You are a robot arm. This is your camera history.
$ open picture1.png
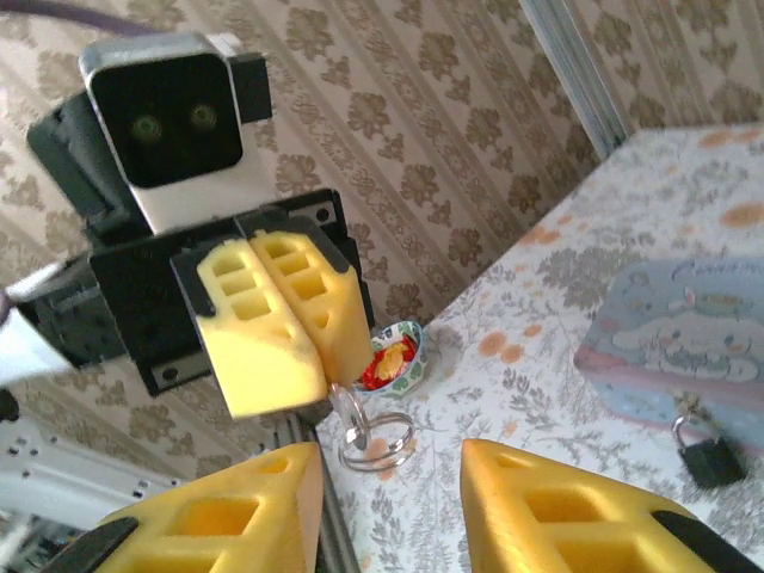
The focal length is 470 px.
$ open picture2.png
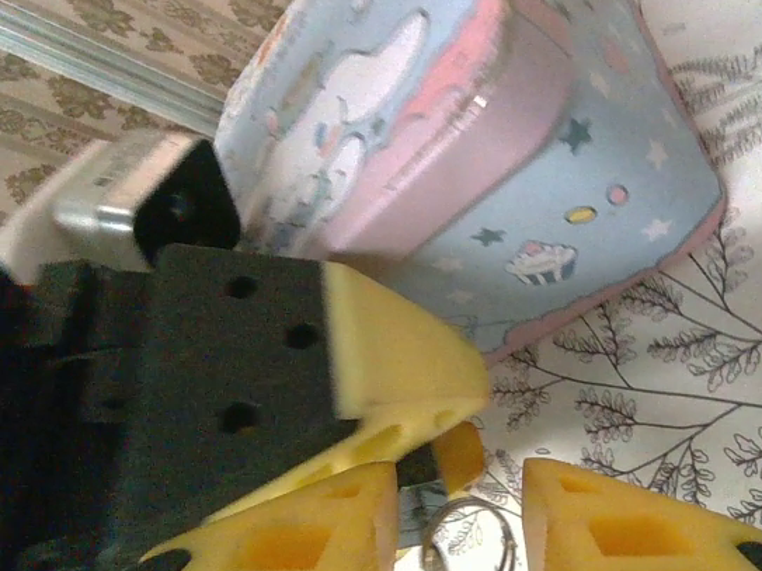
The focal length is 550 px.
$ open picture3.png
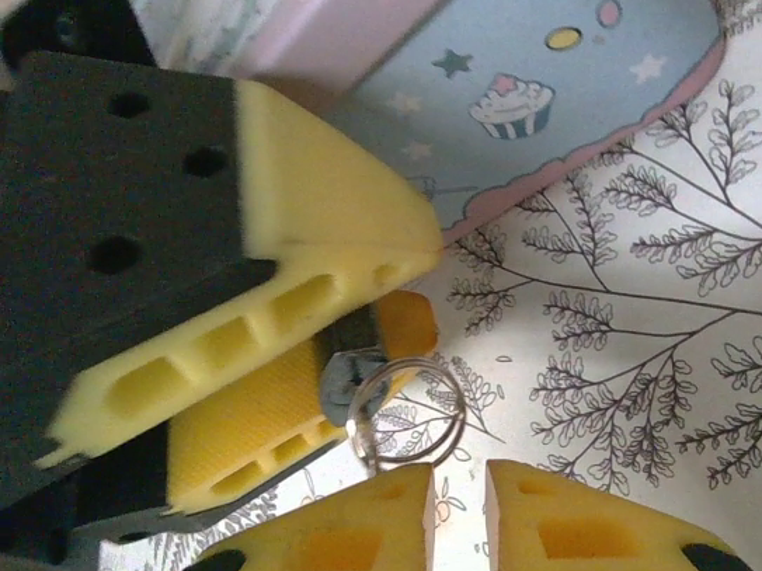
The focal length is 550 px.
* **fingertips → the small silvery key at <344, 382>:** 2.7 cm.
